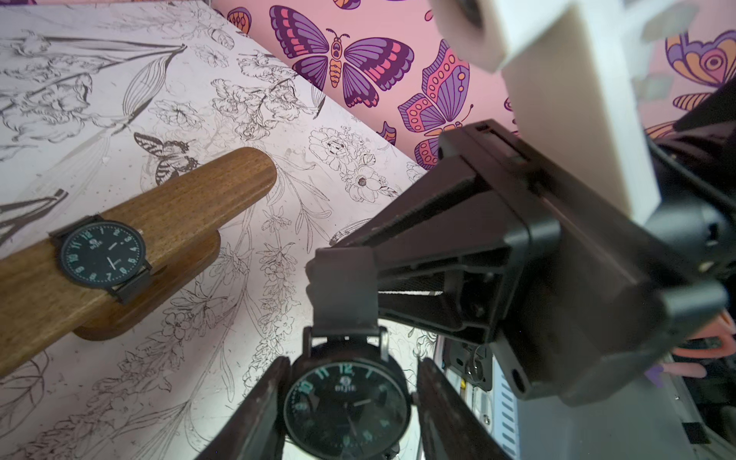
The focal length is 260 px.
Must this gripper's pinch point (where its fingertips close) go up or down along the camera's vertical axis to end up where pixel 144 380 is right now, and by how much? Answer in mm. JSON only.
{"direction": "down", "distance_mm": 66}

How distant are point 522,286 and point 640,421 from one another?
0.602 metres

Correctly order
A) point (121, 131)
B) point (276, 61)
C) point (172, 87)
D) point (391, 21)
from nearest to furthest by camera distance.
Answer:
point (121, 131) → point (172, 87) → point (391, 21) → point (276, 61)

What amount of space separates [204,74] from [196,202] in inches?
13.31

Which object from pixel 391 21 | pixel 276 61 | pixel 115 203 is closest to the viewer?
pixel 115 203

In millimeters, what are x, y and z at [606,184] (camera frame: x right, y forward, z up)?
(73, 75, 11)

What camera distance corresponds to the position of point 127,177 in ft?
0.946

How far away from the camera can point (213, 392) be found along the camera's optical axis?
22.1 cm

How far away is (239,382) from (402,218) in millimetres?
223

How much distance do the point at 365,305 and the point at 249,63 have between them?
0.582 metres

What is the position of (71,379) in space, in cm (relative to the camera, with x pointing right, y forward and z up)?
(-20.9, 19.0, -10.7)

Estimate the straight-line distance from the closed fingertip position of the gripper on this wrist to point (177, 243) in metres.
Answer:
0.173

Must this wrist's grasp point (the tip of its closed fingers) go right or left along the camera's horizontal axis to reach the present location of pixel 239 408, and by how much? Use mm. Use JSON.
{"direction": "left", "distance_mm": 31}

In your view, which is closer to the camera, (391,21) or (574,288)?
(574,288)

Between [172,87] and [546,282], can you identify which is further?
[172,87]

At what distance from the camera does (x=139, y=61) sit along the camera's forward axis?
39.0cm

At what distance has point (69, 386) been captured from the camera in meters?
0.187

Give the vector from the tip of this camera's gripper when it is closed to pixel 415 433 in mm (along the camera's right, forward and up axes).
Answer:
(64, 178, -156)

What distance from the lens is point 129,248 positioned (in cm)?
17.2

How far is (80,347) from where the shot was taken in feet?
0.657

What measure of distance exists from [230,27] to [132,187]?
452 mm

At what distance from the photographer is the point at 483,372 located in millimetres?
341

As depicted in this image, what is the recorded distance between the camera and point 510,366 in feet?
0.332

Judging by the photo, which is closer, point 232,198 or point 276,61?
point 232,198

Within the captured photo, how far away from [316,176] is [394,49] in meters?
0.299

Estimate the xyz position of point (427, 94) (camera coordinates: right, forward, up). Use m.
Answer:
(0.147, 0.528, 0.251)

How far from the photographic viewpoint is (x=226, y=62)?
0.483 m
